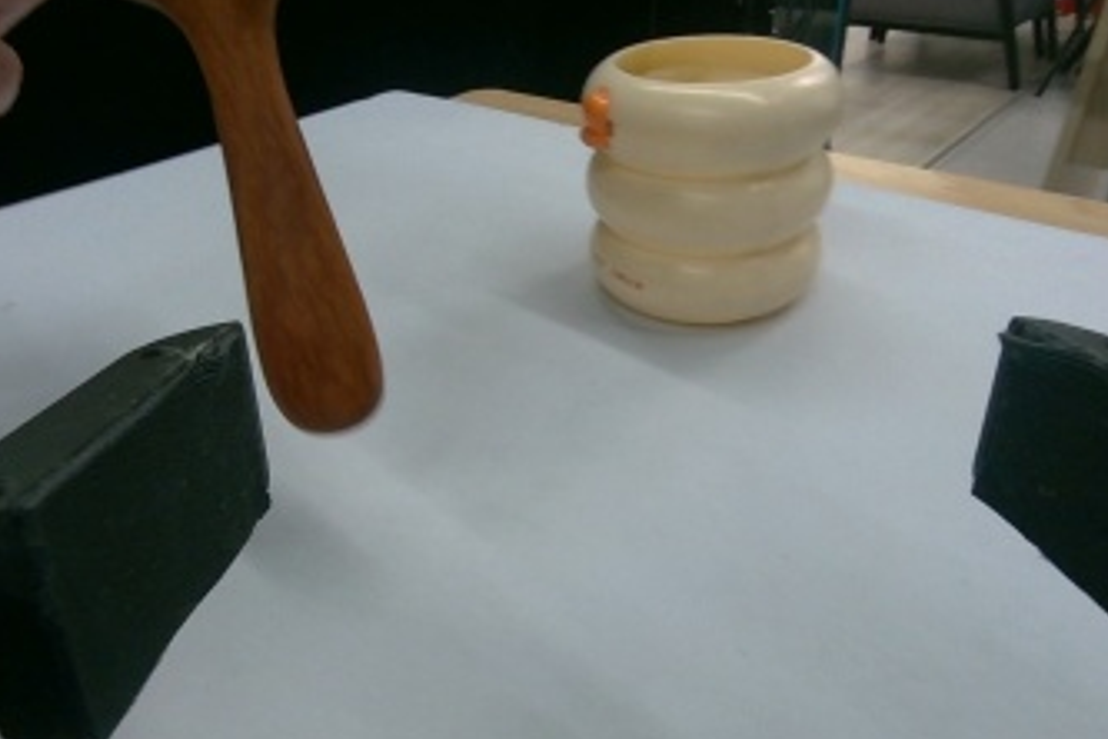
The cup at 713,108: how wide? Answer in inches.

3.8 in.

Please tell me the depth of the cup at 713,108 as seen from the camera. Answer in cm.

25.4 cm.

